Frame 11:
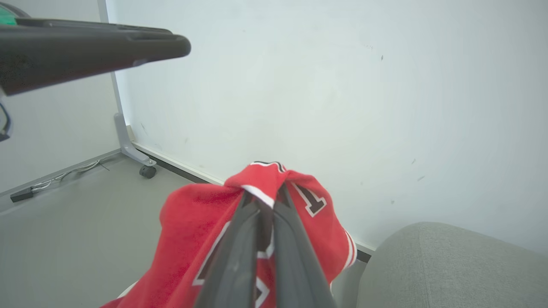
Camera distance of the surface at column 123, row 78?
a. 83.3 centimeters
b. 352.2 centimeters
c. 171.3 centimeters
a. 83.3 centimeters
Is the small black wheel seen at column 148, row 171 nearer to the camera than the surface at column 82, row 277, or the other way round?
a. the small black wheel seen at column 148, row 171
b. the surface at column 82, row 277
b. the surface at column 82, row 277
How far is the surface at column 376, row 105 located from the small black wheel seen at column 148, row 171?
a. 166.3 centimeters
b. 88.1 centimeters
b. 88.1 centimeters
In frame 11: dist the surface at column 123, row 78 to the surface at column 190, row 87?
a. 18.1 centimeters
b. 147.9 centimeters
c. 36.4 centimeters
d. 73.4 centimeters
c. 36.4 centimeters
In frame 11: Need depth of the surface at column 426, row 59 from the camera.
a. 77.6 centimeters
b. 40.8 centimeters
b. 40.8 centimeters
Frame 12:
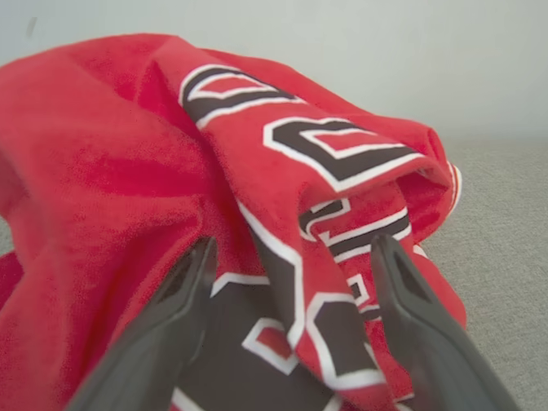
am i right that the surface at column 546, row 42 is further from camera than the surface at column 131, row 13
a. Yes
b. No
a. Yes
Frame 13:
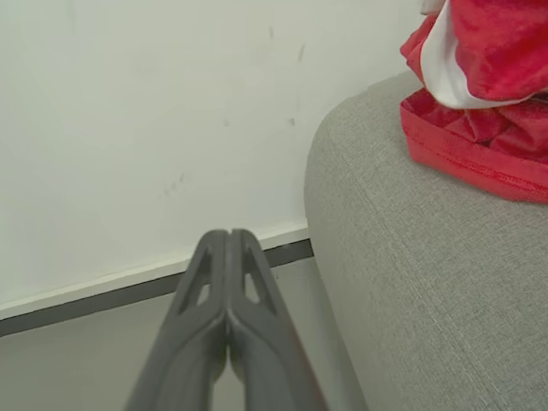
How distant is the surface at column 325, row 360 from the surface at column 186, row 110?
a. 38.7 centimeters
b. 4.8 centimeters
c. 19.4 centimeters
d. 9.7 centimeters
a. 38.7 centimeters
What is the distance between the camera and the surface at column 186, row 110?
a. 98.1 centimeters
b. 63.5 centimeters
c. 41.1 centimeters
b. 63.5 centimeters
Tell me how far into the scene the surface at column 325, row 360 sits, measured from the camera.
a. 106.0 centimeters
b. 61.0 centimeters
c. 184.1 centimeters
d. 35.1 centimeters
b. 61.0 centimeters
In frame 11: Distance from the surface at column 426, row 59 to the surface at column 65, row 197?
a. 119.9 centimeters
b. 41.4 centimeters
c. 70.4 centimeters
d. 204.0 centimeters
a. 119.9 centimeters
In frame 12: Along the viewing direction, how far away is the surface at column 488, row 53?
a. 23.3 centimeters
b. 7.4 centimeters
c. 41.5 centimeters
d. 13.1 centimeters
c. 41.5 centimeters
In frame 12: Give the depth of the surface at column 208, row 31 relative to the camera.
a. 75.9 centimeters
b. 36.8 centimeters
b. 36.8 centimeters
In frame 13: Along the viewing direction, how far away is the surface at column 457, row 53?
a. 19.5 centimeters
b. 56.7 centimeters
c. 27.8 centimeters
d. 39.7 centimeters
c. 27.8 centimeters
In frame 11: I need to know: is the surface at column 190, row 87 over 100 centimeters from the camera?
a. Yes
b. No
b. No
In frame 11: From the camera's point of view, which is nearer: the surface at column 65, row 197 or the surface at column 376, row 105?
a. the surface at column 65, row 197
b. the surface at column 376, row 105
b. the surface at column 376, row 105
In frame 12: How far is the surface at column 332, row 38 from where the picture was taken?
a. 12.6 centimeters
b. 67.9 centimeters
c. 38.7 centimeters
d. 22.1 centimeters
c. 38.7 centimeters
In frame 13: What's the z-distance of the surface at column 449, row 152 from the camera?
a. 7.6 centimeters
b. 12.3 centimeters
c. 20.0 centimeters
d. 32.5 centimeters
d. 32.5 centimeters
